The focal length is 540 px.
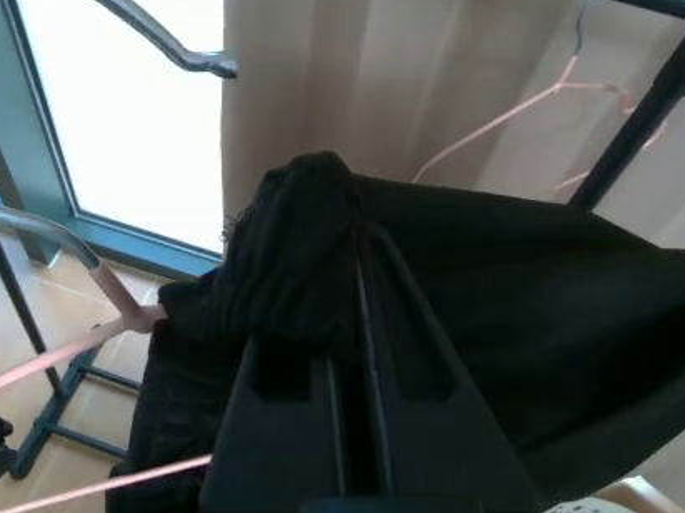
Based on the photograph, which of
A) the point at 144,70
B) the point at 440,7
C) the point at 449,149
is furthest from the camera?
the point at 144,70

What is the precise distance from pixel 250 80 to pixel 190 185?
65.0cm

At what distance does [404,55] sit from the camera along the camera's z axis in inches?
25.71

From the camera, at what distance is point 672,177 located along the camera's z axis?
684mm

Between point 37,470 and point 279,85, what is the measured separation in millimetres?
971

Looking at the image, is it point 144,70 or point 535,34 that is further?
point 144,70

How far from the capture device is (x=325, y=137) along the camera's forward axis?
2.568 feet

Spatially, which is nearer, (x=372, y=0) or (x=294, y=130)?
(x=372, y=0)

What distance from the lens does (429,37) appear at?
24.82 inches

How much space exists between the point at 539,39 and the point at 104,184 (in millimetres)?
1171

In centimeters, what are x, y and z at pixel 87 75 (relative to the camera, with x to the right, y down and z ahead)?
(-56.5, -40.1, 112.9)

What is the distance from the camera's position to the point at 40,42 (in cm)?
109.2

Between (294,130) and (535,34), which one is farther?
(294,130)

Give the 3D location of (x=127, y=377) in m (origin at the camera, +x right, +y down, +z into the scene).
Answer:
(-0.518, 0.291, 1.243)

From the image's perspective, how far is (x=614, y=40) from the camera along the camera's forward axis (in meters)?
0.586

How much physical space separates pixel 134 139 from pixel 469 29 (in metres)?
0.902

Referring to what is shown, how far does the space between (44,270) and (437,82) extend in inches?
45.50

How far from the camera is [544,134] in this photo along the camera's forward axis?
2.275 ft

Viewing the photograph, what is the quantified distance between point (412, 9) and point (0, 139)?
3.325 feet

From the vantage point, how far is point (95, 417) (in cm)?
117.2

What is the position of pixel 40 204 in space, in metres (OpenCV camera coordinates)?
(-0.803, -0.140, 1.347)

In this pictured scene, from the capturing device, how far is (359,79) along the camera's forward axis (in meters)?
0.693

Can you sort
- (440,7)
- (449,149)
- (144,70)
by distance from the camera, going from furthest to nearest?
(144,70) → (449,149) → (440,7)
